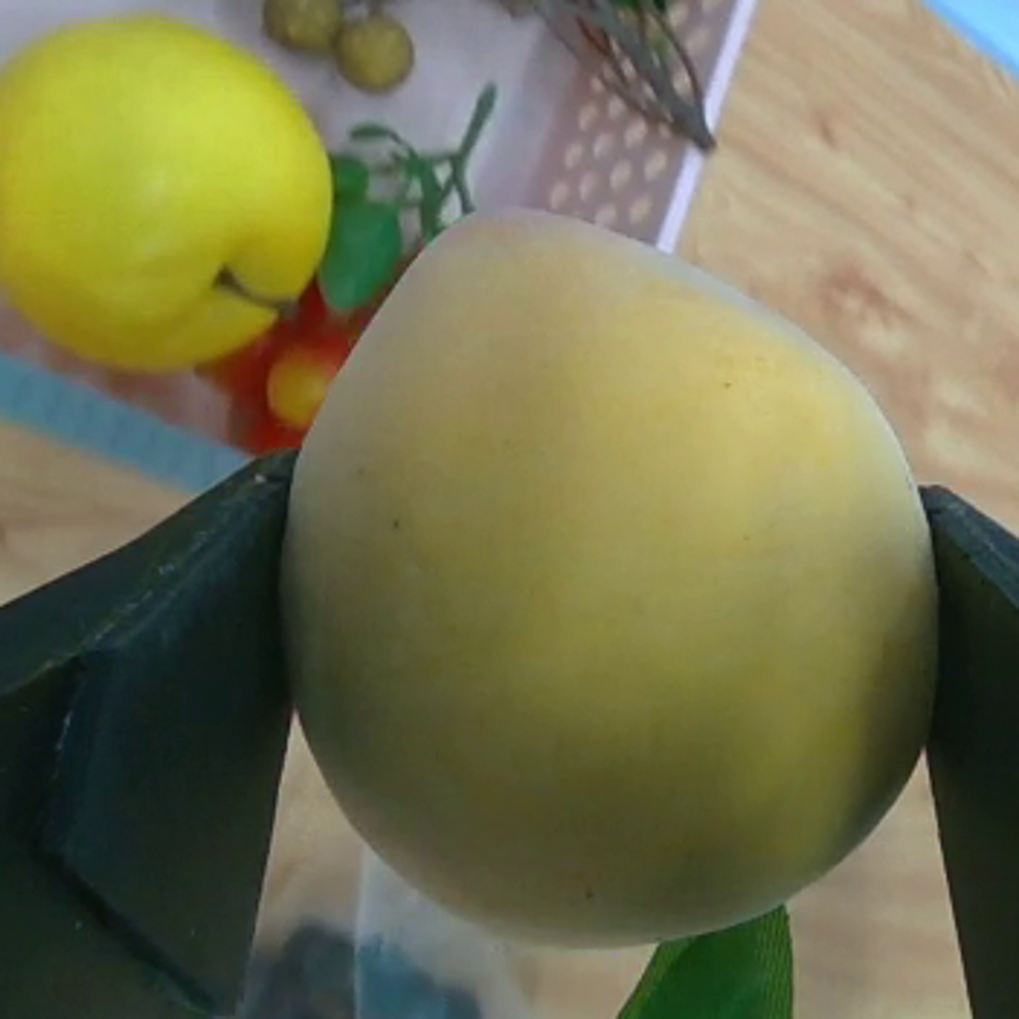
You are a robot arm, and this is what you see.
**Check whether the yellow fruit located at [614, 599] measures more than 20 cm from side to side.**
no

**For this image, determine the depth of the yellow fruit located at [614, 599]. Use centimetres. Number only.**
10.3

